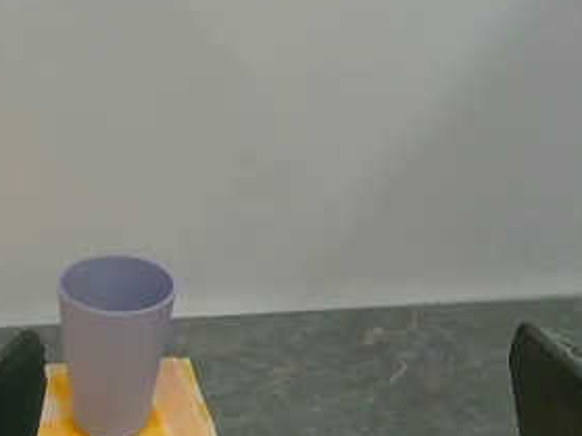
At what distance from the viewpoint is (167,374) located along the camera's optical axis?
714 mm

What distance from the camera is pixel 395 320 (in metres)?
0.863

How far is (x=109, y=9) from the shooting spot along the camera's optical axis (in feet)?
2.275

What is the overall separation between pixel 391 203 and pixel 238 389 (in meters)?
0.271

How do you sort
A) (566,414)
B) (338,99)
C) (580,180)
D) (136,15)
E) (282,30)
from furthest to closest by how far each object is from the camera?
1. (580,180)
2. (338,99)
3. (282,30)
4. (136,15)
5. (566,414)

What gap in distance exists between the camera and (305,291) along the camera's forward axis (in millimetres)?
881

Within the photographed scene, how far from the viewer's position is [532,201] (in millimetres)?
930

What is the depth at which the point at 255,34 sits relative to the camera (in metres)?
0.743

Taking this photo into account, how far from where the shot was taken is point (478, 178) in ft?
2.929

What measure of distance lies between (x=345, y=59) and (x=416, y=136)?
0.393 ft

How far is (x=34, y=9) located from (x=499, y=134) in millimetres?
485

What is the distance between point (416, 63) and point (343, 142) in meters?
0.105

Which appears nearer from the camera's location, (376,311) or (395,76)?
(395,76)

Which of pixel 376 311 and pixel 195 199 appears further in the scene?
pixel 376 311

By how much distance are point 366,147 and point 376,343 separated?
197 millimetres

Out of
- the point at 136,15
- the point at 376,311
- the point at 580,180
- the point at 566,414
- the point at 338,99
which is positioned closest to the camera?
the point at 566,414

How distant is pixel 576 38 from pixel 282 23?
1.060ft

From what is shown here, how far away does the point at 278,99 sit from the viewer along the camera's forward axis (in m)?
0.777

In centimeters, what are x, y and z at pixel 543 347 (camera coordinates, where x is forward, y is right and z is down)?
(13.5, 4.2, 2.1)

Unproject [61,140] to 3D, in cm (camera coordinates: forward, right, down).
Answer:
(72.7, -20.3, -6.8)

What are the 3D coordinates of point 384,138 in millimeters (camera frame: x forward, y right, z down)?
(834, 95, -80)

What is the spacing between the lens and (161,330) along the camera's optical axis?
0.599 m

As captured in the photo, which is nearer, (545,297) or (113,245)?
(113,245)
